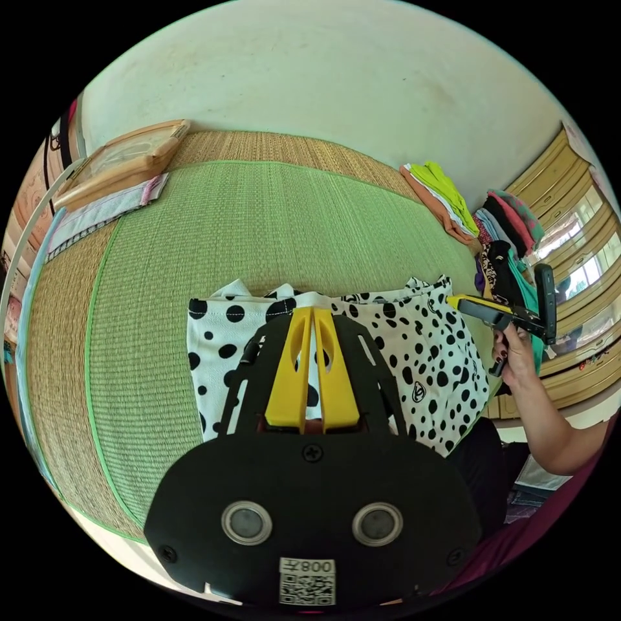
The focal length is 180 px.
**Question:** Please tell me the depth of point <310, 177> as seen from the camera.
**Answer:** approx. 17.8 in

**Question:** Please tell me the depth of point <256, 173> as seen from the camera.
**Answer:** approx. 15.3 in

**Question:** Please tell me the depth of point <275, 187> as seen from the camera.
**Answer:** approx. 15.3 in

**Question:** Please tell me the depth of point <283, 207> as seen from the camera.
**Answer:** approx. 14.7 in

